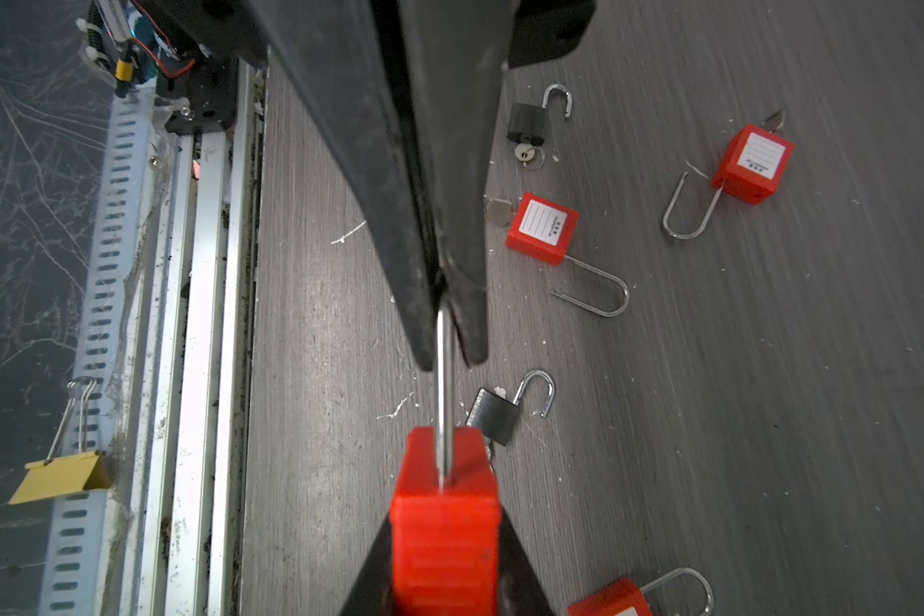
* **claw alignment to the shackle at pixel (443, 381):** 0 millimetres right, then 44 millimetres up
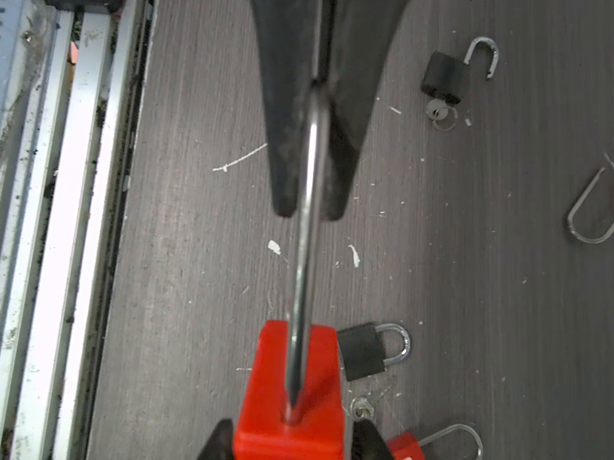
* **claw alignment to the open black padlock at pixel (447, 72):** 120 millimetres right, then 59 millimetres up
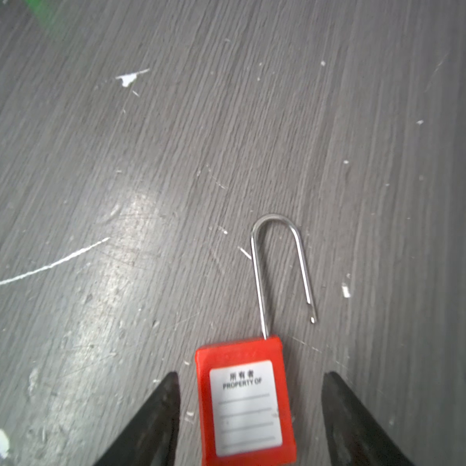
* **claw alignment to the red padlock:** 3 millimetres left, then 26 millimetres down
